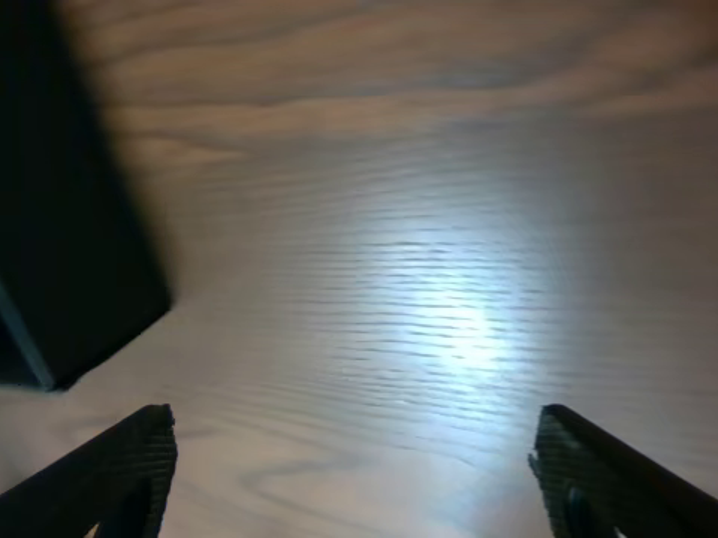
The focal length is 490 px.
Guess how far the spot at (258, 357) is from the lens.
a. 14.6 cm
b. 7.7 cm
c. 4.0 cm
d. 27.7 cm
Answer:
d
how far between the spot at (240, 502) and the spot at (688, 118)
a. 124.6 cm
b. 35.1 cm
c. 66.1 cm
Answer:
b
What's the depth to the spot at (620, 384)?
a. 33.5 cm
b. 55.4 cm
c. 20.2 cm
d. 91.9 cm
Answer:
c
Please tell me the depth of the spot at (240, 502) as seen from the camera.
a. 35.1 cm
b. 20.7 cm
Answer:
a
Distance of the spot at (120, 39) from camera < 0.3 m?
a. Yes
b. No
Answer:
a
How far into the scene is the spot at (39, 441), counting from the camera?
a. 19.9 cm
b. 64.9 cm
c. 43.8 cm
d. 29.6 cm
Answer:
c
